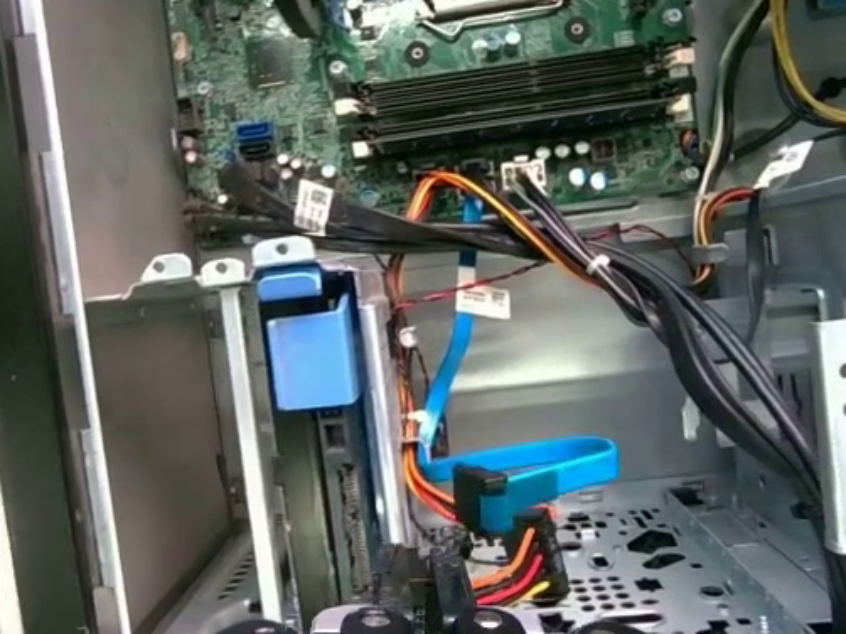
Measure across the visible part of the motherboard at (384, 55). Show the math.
Real size ≈ 23.7 cm
Edge pixels: (172, 55), (691, 55)
Size in the image = 691 - 172 = 519 px
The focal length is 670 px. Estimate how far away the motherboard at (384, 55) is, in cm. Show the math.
Depth = focal length · real size / size in the image = 670 · 23.7 / 519 = 30.6 cm
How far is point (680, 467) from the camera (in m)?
0.332
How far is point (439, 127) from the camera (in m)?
0.308
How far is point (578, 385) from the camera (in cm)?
33.5
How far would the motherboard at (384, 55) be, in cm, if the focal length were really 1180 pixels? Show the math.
Depth = focal length · real size / size in the image = 1180 · 23.7 / 519 = 53.9 cm
